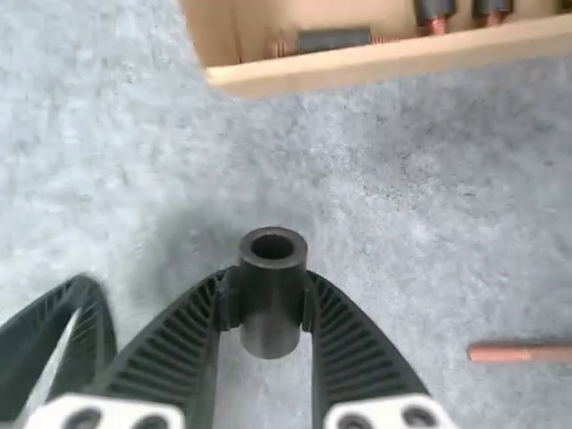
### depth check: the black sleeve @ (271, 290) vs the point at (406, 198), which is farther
Seen from the camera, of the black sleeve @ (271, 290) and the point at (406, 198) the further one is the point at (406, 198).

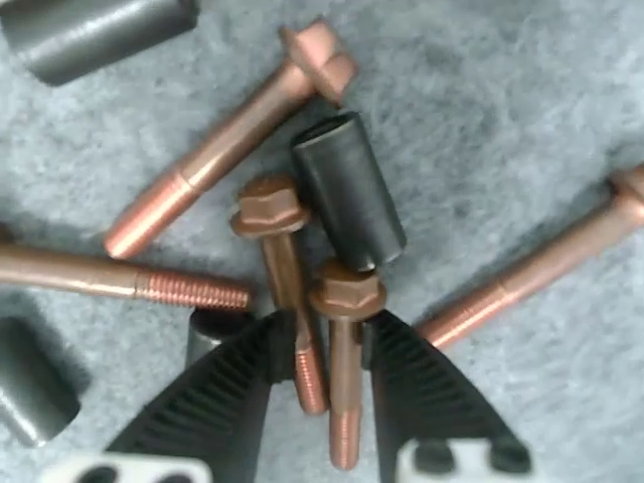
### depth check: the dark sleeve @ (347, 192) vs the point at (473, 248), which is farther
Seen from the camera, of the dark sleeve @ (347, 192) and the point at (473, 248) the further one is the point at (473, 248).

